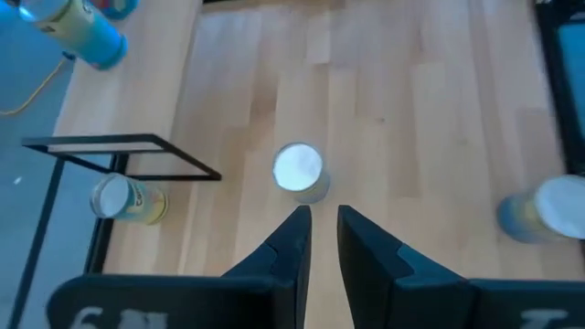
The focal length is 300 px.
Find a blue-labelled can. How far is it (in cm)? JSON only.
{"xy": [126, 200], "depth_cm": 42.9}
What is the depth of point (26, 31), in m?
2.136
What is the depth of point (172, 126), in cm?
38.5
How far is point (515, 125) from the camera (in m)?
0.434
